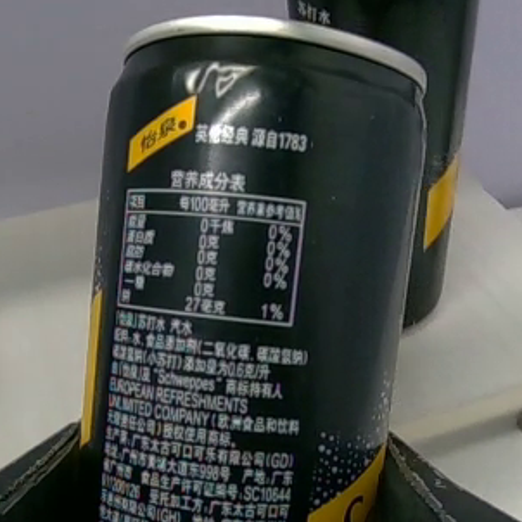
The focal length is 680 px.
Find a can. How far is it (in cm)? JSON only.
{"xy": [263, 147], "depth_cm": 9.9}
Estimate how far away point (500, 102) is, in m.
0.41
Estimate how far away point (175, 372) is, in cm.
10.1
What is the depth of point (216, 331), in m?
0.10
